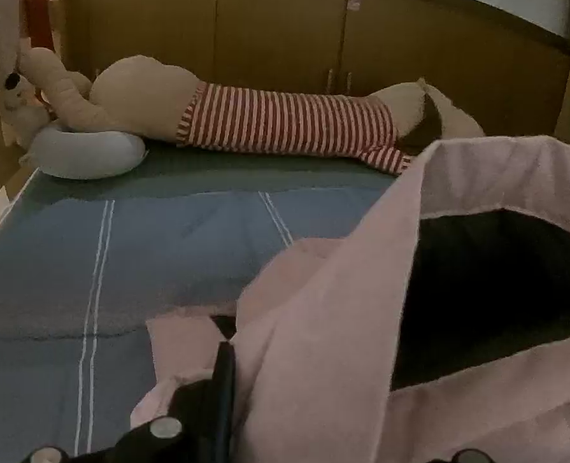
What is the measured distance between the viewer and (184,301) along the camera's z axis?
0.496 meters

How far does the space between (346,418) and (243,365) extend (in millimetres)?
42

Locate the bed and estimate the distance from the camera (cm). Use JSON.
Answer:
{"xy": [35, 297], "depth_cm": 46.0}

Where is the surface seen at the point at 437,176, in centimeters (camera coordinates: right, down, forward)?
(5.5, -2.0, 13.3)

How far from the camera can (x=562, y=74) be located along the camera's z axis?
1254 mm

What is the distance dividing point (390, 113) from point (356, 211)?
35.2 centimetres

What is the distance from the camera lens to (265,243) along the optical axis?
627mm

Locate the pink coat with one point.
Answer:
(480,393)

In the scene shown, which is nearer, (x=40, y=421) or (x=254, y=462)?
(x=254, y=462)

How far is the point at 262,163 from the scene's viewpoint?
0.902 metres

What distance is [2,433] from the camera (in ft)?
0.944

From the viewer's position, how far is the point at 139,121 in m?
0.795

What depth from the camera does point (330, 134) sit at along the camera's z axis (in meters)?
0.910

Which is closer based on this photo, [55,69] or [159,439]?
[159,439]

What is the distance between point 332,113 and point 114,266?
624 millimetres

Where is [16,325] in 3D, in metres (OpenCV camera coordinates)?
(-0.348, 0.118, 0.414)

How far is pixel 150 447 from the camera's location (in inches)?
2.64

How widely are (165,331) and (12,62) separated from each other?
66.4 centimetres

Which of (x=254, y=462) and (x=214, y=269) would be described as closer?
(x=254, y=462)
